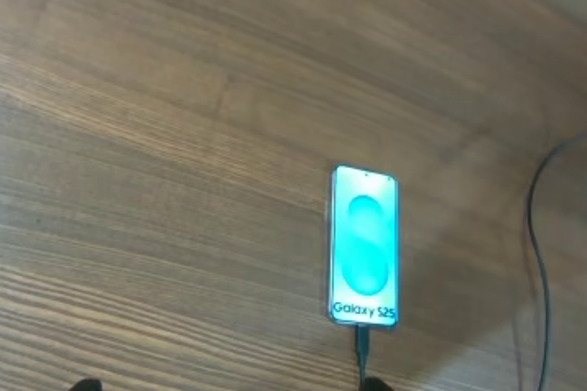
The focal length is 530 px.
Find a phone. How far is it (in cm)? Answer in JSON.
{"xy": [362, 209], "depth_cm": 49.6}
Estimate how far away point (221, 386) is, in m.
0.417
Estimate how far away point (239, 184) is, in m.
0.462
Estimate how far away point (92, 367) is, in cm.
38.6
